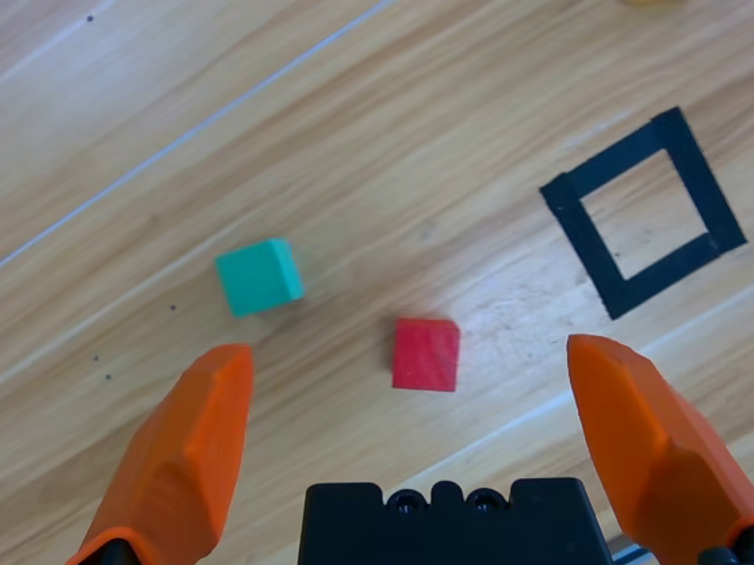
Query: If you removed whichever of the red cube near (x=427, y=354) or the green cube near (x=259, y=277) is further left in the image, which would remain?
Result: The red cube.
Query: If a scanner moves across this frame right to left, which of the green cube near (x=259, y=277) or the red cube near (x=427, y=354) gets scanned earlier?
Result: The red cube.
